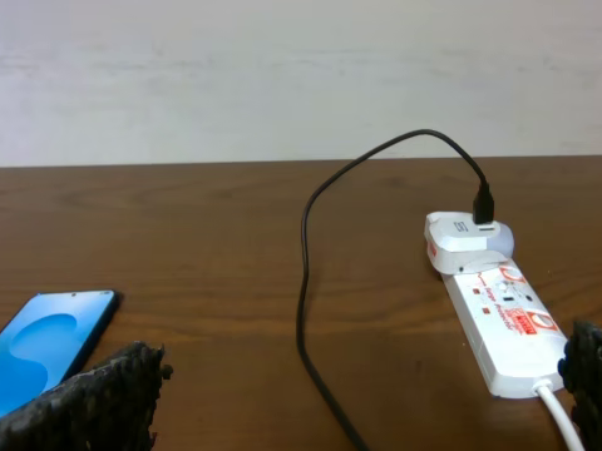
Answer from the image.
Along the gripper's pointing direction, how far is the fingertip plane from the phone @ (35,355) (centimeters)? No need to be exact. About 16 centimeters.
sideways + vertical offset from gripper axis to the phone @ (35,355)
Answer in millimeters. It's 230 millimeters left and 139 millimeters down in the gripper's frame.
